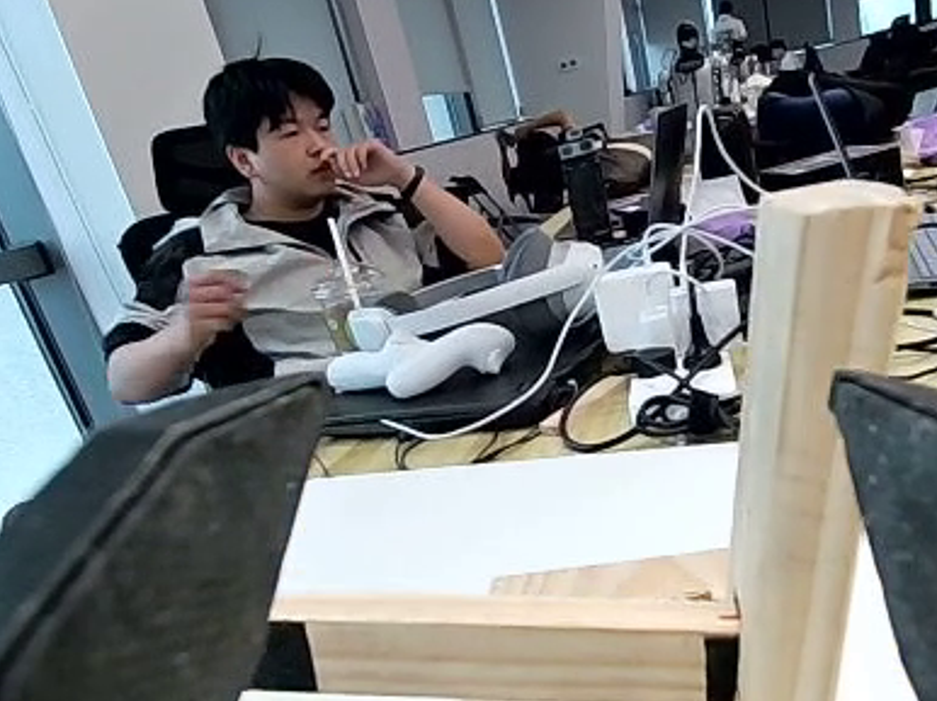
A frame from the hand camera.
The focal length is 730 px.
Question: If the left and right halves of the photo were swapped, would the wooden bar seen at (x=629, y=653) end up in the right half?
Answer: no

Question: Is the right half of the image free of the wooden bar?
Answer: no

